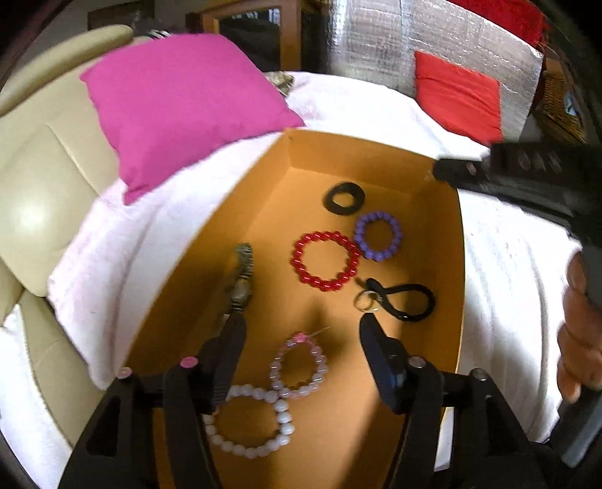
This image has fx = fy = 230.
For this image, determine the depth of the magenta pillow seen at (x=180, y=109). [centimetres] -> 28.5
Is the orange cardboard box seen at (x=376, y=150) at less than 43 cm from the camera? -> Yes.
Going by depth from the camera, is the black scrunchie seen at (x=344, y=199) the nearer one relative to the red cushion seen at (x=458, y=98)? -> Yes.
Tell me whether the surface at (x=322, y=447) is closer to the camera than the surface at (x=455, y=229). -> Yes.
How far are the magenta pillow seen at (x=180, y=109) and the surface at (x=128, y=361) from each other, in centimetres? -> 36.8
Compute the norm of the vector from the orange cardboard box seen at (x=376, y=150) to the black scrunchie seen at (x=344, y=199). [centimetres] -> 6.9
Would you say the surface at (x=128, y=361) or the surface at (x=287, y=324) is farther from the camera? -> surface at (x=287, y=324)
